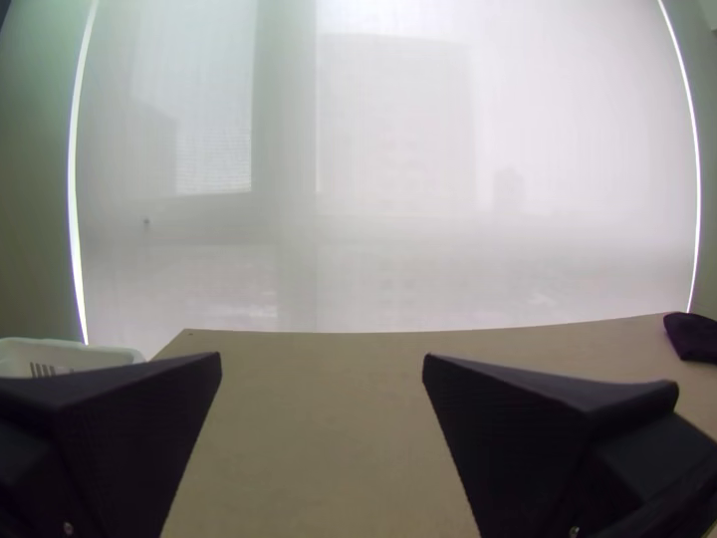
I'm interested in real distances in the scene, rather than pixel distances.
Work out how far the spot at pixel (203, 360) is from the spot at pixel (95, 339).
The distance is about 33.5 inches.
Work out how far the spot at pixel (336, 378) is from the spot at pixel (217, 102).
The distance is about 22.1 inches.
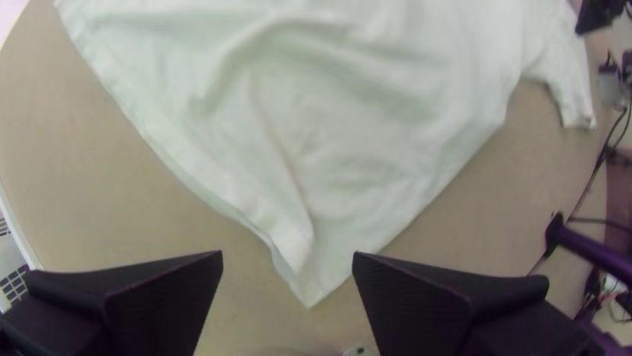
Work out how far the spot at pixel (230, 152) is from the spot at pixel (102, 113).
The distance is about 5.4 inches.
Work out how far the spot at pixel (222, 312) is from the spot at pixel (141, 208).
The distance is about 4.9 inches.
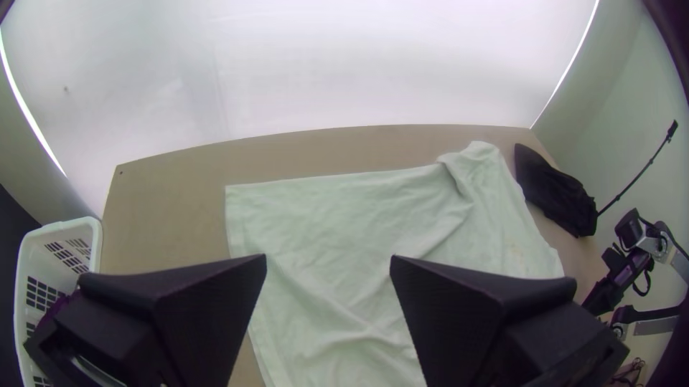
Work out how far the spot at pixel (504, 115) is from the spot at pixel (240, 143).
The distance is about 35.8 inches.
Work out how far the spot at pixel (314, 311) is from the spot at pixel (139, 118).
The distance is about 22.2 inches.
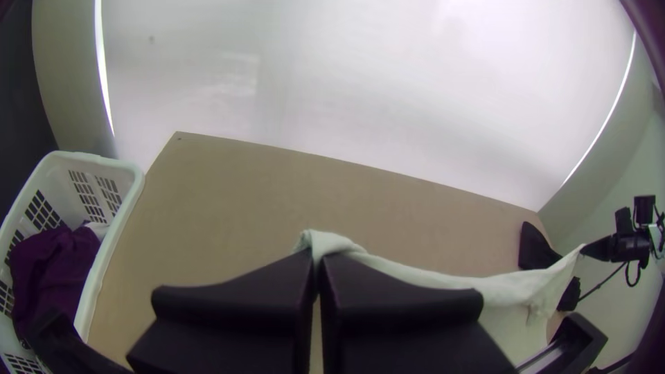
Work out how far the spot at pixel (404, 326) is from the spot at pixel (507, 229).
The distance is about 28.1 inches.
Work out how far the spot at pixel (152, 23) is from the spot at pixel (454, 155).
The distance is about 35.4 inches.
